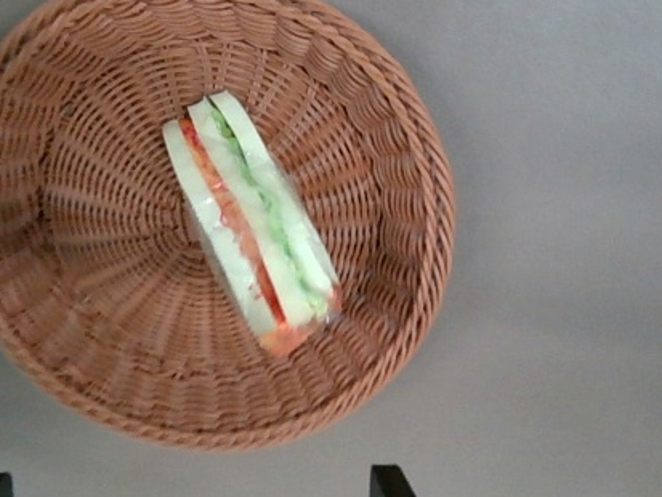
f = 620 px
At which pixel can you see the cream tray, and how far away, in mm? I don't see a cream tray.
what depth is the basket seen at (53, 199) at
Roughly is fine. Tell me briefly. The camera is separated from the basket seen at (53, 199) by 382mm.
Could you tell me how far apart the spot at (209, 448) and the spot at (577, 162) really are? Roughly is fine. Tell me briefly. Straight-line distance, the spot at (209, 448) to the spot at (577, 162): 295mm.
